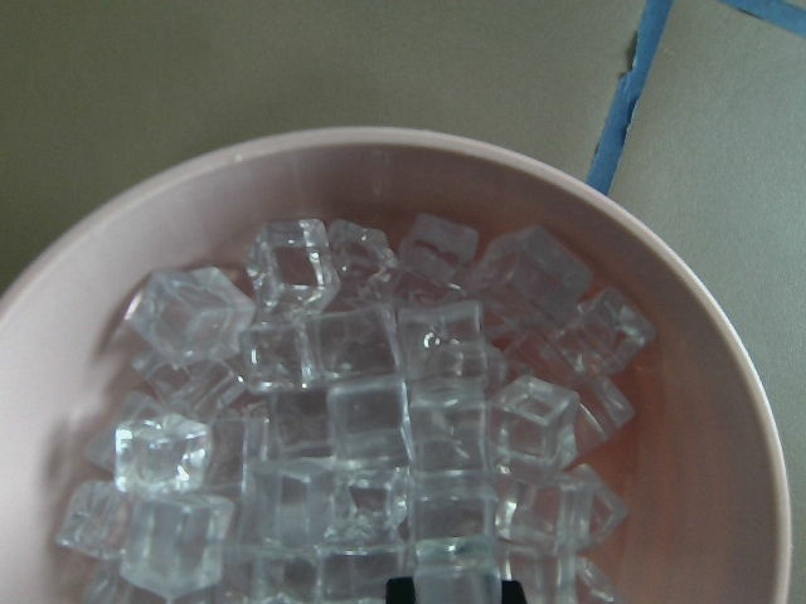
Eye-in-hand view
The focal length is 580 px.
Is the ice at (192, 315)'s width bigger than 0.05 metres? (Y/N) N
